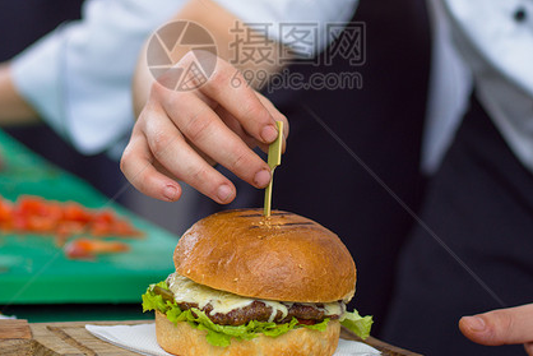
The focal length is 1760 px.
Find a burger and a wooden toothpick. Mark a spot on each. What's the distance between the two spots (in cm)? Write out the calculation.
Burger: pixel (256, 291), depth ≈ 102.1 cm
Wooden toothpick: pixel (272, 166), depth ≈ 106.3 cm
Offset across the image ≈ 7.1 cm
Depth offset = 106.3 − 102.1 = 4.2 cm
Total distance = √(offset across the image² + depth offset²) = √(7.1² + 4.2²) = 8.2 cm
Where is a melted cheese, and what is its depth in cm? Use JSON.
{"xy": [232, 300], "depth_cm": 102.9}
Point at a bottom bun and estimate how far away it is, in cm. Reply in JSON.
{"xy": [248, 348], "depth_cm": 101.4}
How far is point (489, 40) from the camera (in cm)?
136.4
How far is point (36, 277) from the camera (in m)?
1.249
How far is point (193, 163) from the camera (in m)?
1.079
